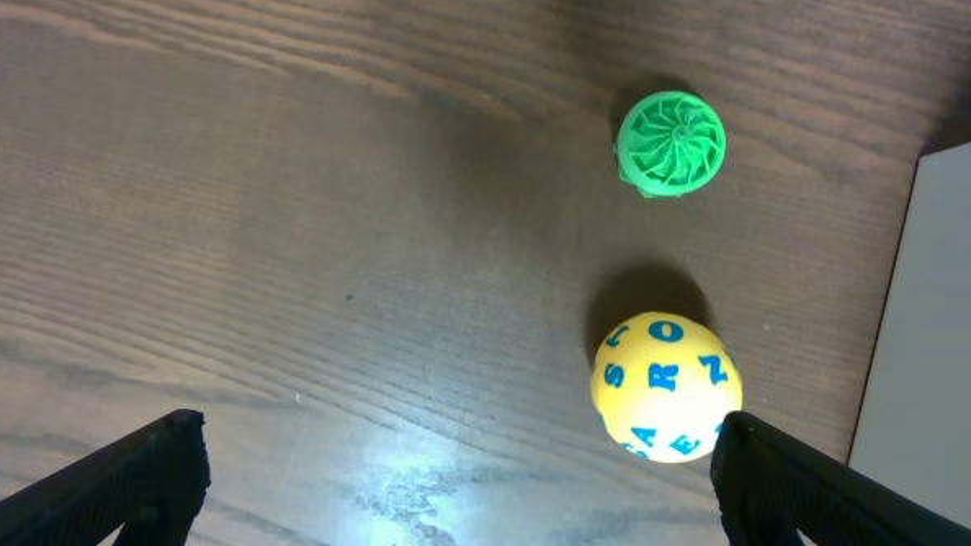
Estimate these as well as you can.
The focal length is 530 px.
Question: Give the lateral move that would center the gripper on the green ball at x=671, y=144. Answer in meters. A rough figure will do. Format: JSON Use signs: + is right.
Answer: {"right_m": 0.11}

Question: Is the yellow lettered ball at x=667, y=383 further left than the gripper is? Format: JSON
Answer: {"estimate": false}

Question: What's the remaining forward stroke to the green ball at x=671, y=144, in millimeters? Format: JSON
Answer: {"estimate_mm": 183}

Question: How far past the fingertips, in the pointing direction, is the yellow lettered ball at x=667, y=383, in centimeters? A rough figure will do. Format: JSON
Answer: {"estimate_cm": 10}

